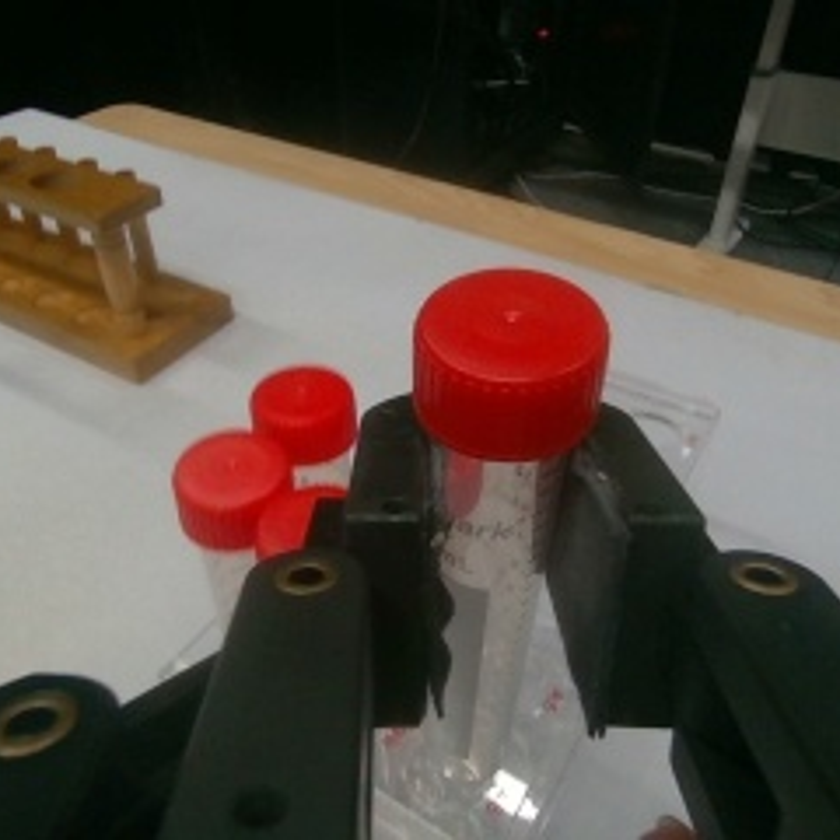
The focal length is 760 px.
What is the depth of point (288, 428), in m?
0.144
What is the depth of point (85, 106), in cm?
150.4
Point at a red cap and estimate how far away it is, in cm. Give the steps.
Position in the image: (232, 470)
Edges: (231, 432), (231, 547)
Size in pixels = 547 − 432 = 115 px
Actual size ≈ 2.1 cm
Distance = focal length × actual size ÷ size in pixels = 760 × 2.1 ÷ 115 = 13.9 cm
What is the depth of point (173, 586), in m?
0.269
